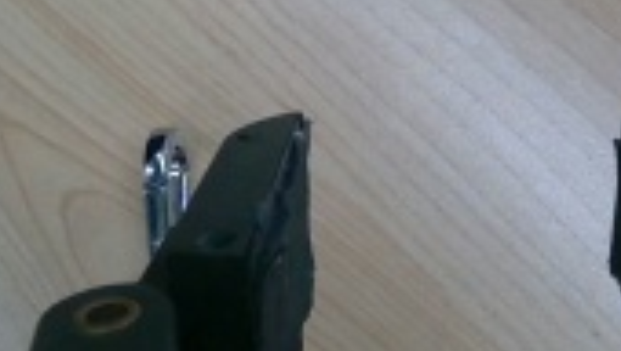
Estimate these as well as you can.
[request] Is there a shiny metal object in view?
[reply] Yes, a shiny silver object is partly hidden behind the black gripper finger.
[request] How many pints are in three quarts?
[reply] Six pints.
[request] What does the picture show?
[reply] A black gripper finger in front of a small, shiny silver metal object on a light wood-grain surface.
[request] Distance of the spot at pixel (443, 27) from the lens, in mm?
[reply] Looks like 218 mm.
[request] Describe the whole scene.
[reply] A pale wood-grain surface fills the background, with soft light falling across it. A black gripper finger reaches up from the bottom left, partly covering a shiny silver metal object. Another dark piece just shows at the right edge.
[request] Which of the clasp at pixel (162, 184) and the spot at pixel (268, 312) is the camera farther from?
[reply] It's the clasp at pixel (162, 184).
